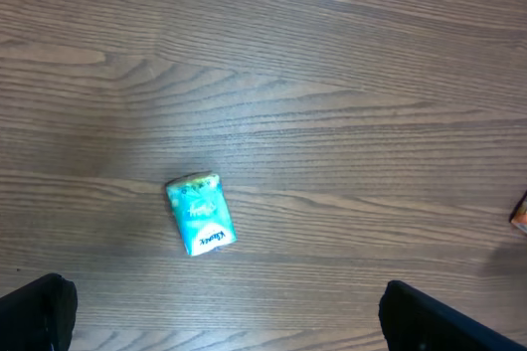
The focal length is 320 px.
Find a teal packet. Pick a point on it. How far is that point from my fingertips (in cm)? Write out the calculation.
Where the fingertips would meet: at (222, 294), depth ≈ 9.5 cm
Teal packet: at (194, 192), depth ≈ 31.0 cm
Ahead = object depth - fingertip depth = 31.0 - 9.5 = 21.5 cm
Right of the fingertips ≈ -2.9 cm
Down from the fingertips ≈ -2.2 cm
Total distance = sqrt(ahead^2 + right^2 + down^2) = sqrt(21.5^2 + (-2.9)^2 + (-2.2)^2) = 21.8 cm
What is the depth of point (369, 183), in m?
0.375
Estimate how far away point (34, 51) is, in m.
0.300
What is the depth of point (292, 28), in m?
0.341
